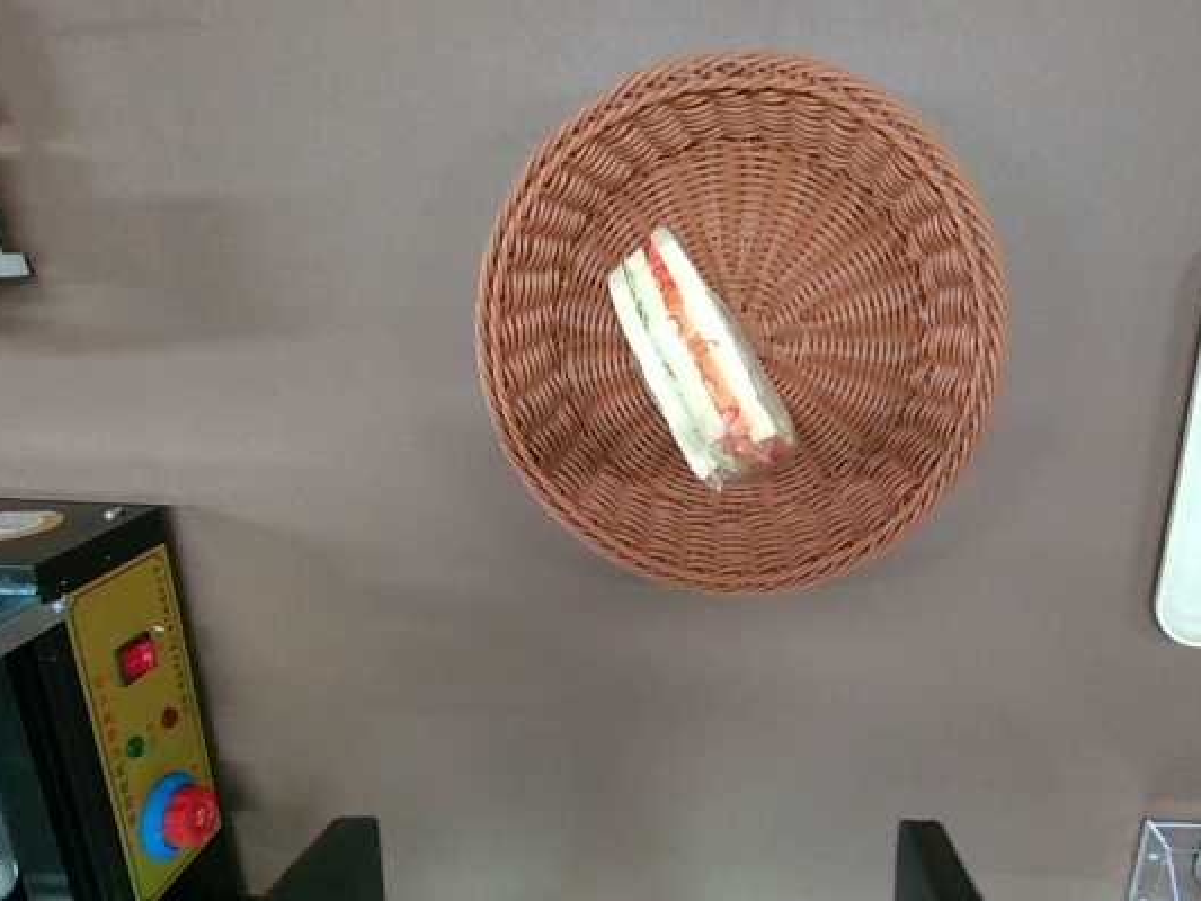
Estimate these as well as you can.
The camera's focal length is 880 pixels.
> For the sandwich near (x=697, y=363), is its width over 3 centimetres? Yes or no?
Yes
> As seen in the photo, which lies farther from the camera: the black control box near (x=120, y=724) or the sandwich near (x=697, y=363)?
Between the black control box near (x=120, y=724) and the sandwich near (x=697, y=363), the greater distance from the camera belongs to the black control box.
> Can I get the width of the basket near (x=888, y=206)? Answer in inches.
To fit around the basket near (x=888, y=206), the fingers should spread 11.4 inches.
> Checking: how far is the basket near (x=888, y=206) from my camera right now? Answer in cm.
In camera coordinates, the basket near (x=888, y=206) has a depth of 48.9 centimetres.
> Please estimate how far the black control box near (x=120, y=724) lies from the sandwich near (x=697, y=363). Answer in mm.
The Euclidean distance from the black control box near (x=120, y=724) to the sandwich near (x=697, y=363) measures 424 millimetres.
